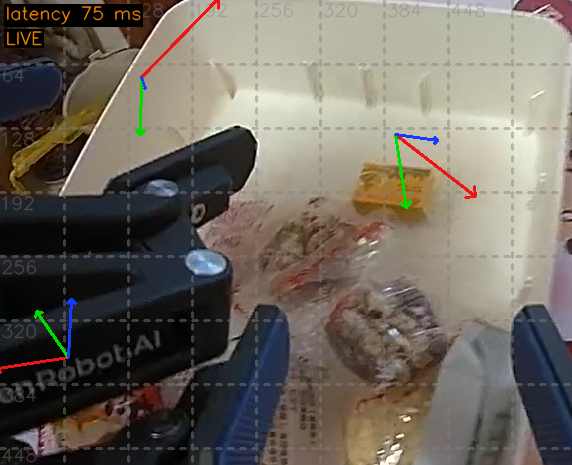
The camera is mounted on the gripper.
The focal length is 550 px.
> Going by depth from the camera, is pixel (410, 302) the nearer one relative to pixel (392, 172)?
yes
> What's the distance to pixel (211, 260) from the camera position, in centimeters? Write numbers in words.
nine centimetres
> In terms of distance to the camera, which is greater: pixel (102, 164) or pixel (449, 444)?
pixel (102, 164)
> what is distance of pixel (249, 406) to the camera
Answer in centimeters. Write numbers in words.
nine centimetres
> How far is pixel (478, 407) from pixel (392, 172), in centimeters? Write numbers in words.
fifteen centimetres
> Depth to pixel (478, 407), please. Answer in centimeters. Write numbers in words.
twenty centimetres
